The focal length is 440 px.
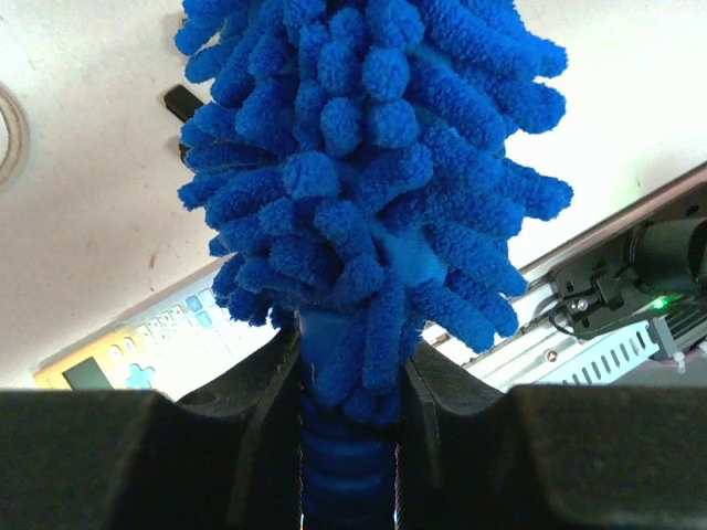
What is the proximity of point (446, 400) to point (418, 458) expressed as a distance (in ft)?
0.044

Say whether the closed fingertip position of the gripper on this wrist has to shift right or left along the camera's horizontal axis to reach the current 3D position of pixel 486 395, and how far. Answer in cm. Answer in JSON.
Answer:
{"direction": "right", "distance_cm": 2.5}

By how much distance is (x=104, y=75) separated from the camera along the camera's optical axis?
1.024 ft

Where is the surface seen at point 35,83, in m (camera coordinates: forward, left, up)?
(0.304, 0.225, 0.128)

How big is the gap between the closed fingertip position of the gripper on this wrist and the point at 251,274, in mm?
58

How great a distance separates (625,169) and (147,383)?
441 millimetres

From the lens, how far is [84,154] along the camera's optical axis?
310mm

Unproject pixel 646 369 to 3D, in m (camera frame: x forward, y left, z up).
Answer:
(0.398, -0.272, -0.097)

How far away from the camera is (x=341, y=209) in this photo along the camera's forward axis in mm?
84

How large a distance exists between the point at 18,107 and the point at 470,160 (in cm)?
35.2

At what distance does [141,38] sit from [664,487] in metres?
0.384

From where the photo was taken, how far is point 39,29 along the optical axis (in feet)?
0.998

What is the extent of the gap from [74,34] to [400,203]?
0.341 metres

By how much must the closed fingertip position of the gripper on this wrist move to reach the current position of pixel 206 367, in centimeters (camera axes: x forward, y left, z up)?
(16.7, 10.6, -5.7)

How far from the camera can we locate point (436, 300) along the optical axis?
0.302 ft

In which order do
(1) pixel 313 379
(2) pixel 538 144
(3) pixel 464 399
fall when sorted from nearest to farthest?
(3) pixel 464 399 < (1) pixel 313 379 < (2) pixel 538 144

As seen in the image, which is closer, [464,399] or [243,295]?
[464,399]

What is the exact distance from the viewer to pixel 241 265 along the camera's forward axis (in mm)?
107

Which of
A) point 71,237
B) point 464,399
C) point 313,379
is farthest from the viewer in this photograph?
point 71,237

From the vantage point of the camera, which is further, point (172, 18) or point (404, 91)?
point (172, 18)

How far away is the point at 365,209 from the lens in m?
0.086

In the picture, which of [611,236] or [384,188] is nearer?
[384,188]

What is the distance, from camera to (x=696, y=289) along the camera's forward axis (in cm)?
33.6

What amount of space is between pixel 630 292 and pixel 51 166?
18.82 inches

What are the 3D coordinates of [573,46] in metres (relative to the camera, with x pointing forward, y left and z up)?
(0.383, -0.196, 0.194)

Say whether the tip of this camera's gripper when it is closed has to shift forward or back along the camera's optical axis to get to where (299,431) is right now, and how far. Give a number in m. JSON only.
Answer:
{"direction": "back", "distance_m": 0.048}

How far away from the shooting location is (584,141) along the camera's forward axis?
0.386 m
